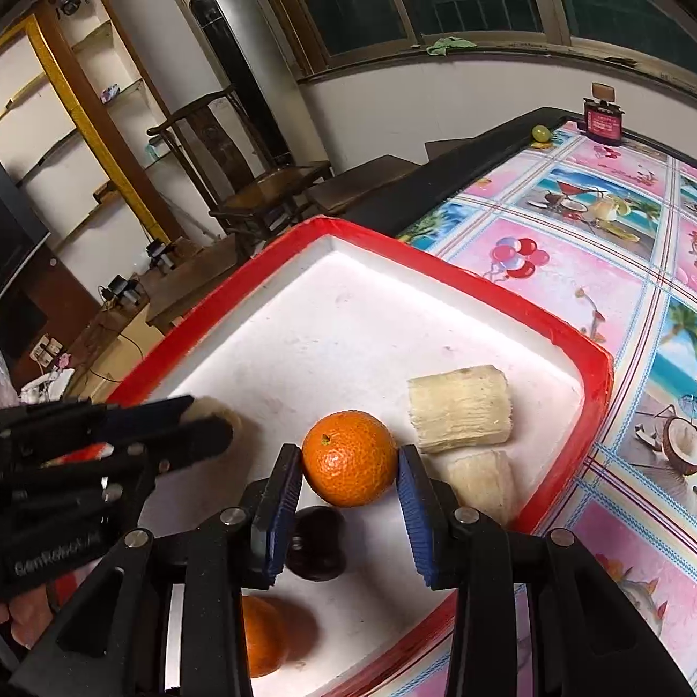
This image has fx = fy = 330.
How wide do my fingers need to spread to hold the small orange at column 348, row 451, in m?
0.03
Is the green fruit at column 541, row 134 nearer the camera than the small orange at column 348, row 451, or is it the reverse?
small orange
